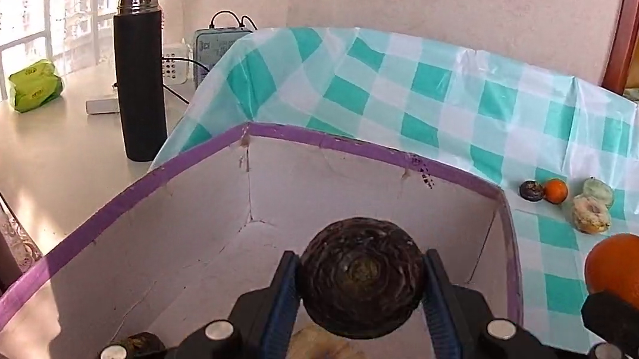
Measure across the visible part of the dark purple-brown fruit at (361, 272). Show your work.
True span ≈ 3.9 cm
Endpoints: (349, 339), (372, 218)
Span in the image = sqrt((372 - 349)^2 + (339 - 218)^2) = 123 px
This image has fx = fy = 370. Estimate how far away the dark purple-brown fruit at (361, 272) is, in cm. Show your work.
Depth = focal length * true span / span in the image = 370 * 3.9 / 123 = 11.7 cm
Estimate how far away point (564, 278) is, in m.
0.356
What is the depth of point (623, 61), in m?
0.729
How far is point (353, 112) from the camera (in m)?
0.475
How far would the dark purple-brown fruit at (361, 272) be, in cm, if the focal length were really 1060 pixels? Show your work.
Depth = focal length * true span / span in the image = 1060 * 3.9 / 123 = 33.6 cm
